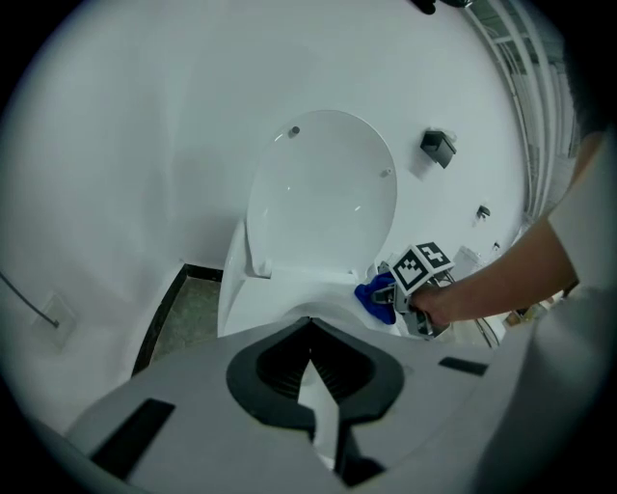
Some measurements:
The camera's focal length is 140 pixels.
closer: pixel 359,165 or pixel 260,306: Pixel 260,306
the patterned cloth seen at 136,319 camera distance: Not in the image
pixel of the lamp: Lamp not found
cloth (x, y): 385,314
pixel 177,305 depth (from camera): 52.8 centimetres
